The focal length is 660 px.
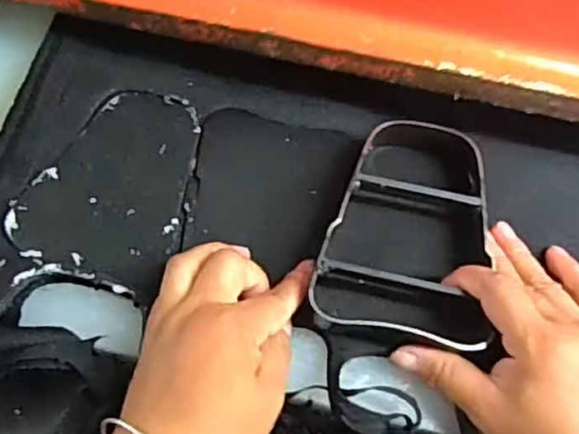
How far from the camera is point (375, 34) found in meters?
0.392

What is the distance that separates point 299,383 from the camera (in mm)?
382

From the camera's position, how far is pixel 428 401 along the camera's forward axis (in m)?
0.381

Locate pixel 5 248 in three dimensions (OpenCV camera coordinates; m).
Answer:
(-0.166, 0.018, 0.382)

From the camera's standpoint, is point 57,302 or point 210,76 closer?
point 57,302

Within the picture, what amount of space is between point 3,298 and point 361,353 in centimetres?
20.6

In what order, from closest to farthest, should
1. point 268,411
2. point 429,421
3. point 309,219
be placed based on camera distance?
point 268,411, point 429,421, point 309,219

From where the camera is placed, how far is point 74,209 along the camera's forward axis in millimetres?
411

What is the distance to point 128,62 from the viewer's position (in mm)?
443

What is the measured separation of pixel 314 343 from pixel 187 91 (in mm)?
186

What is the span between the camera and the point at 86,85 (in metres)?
0.436

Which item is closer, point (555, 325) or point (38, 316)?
point (555, 325)

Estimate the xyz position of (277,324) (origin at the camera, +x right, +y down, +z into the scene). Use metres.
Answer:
(-0.007, 0.058, 0.358)

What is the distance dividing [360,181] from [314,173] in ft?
0.136

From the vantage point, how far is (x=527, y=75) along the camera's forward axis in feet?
1.250

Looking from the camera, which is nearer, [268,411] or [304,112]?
[268,411]

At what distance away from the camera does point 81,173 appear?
41.9 centimetres

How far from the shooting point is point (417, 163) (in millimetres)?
429

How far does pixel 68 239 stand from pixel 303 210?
0.481ft

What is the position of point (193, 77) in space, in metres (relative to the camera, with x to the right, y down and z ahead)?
(-0.065, -0.094, 0.445)

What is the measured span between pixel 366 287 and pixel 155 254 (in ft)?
0.427

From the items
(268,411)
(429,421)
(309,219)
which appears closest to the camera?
(268,411)

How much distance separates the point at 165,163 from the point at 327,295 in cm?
13.3
